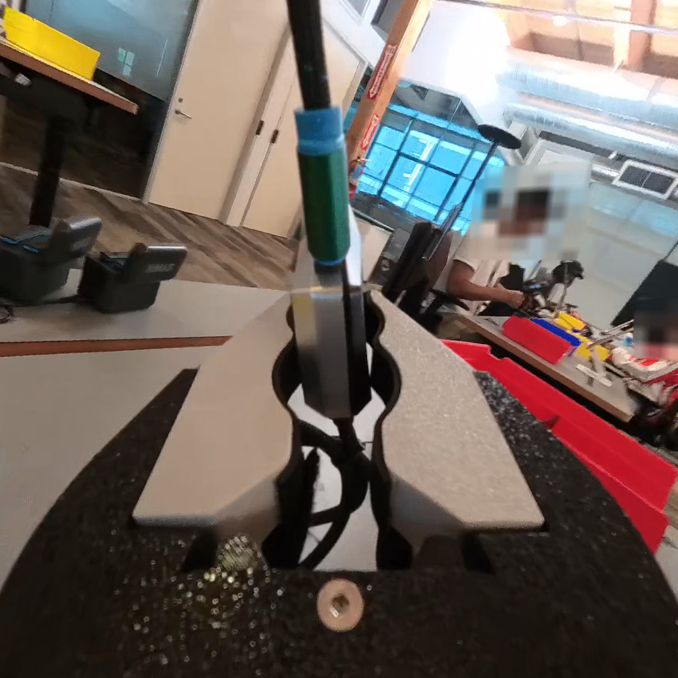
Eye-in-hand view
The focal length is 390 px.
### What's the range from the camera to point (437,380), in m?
0.092

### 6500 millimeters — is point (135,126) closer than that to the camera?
Yes.

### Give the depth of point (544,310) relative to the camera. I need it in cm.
324.7

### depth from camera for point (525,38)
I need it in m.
4.615

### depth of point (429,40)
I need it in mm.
4519

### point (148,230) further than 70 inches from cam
Yes.

